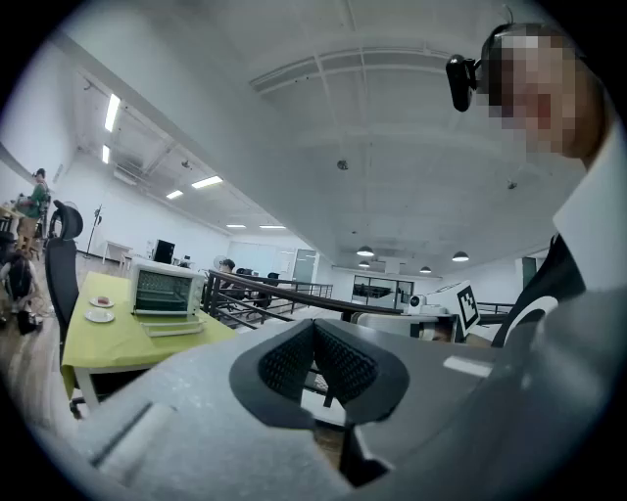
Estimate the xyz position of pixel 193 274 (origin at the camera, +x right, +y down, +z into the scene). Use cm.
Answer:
(-73.2, 16.5, 75.8)

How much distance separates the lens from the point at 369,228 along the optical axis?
15.306 ft

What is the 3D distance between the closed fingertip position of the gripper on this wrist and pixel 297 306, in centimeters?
447.9

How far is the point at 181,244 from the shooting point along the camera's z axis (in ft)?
15.770

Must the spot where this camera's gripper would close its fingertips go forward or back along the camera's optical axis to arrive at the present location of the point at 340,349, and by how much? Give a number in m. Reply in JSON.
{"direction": "back", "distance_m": 0.035}

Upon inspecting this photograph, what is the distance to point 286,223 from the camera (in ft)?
9.969

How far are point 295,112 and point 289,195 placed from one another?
1469 mm

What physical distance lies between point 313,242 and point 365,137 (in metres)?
2.834

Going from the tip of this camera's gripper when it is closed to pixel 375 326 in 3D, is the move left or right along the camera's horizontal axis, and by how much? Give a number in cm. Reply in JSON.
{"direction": "right", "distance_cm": 6.2}

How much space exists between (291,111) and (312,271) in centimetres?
498.1

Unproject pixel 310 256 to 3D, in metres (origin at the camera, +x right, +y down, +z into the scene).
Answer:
(-0.103, 0.366, 5.921)

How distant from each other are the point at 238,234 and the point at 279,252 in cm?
220.5

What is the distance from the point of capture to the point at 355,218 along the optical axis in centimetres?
429.7

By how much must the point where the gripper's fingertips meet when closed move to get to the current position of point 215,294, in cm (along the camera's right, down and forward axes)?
(-110.3, 46.8, 133.5)

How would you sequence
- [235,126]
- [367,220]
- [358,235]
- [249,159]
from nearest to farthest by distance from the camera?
[235,126] → [249,159] → [367,220] → [358,235]

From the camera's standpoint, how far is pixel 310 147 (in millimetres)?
2461

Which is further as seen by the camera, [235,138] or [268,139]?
[268,139]

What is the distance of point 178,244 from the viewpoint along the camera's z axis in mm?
4701

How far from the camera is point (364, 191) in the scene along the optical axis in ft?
10.788

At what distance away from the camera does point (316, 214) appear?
12.966 feet

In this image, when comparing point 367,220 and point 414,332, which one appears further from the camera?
point 367,220

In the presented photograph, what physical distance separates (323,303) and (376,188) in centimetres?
306.4

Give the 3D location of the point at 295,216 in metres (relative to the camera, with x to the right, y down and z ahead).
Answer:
(-0.369, -0.668, 3.107)

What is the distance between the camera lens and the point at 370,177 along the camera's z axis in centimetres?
290.8

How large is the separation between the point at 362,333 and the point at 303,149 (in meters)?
3.111

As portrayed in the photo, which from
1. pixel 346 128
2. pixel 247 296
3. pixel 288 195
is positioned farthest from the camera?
pixel 247 296

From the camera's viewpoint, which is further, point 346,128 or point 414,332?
point 346,128
